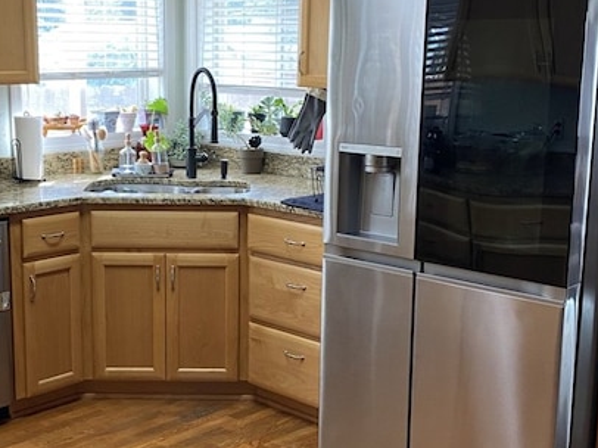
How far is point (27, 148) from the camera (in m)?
4.367
